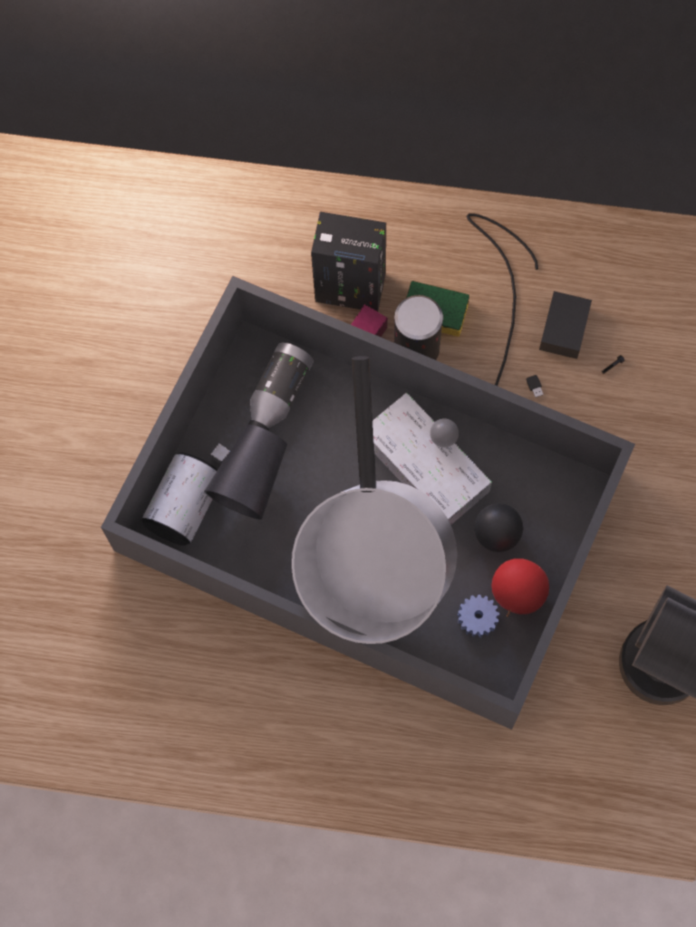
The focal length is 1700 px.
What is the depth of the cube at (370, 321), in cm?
241.3
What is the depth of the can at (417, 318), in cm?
236.8
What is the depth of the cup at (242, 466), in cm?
225.6
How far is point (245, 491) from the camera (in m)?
2.269
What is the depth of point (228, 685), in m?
2.301
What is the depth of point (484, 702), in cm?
218.6
